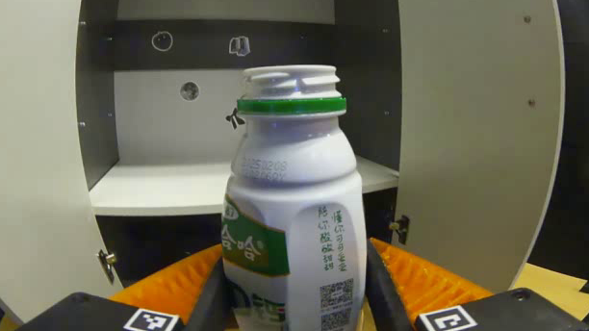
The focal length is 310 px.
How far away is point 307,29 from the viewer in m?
0.60

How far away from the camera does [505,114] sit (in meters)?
0.28

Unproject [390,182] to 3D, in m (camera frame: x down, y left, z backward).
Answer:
(0.035, -0.151, -0.476)

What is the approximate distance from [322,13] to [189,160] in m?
0.47

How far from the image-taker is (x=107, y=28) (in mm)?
433

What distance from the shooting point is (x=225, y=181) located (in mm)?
490

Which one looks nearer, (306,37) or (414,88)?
(414,88)

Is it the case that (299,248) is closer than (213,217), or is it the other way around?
(299,248)

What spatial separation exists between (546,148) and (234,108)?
550mm

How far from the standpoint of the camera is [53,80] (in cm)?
23.4

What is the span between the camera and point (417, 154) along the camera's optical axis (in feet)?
1.43

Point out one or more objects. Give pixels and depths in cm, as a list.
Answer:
- white bottle (295, 230): 9.2 cm

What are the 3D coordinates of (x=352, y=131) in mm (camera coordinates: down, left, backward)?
(-78, -121, -629)

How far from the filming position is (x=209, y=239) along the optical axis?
0.65 metres

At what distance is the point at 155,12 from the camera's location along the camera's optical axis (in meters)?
0.50

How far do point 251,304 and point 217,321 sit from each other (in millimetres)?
16

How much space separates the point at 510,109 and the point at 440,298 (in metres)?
0.28

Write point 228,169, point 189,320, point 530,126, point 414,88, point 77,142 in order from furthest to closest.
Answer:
1. point 228,169
2. point 414,88
3. point 77,142
4. point 530,126
5. point 189,320
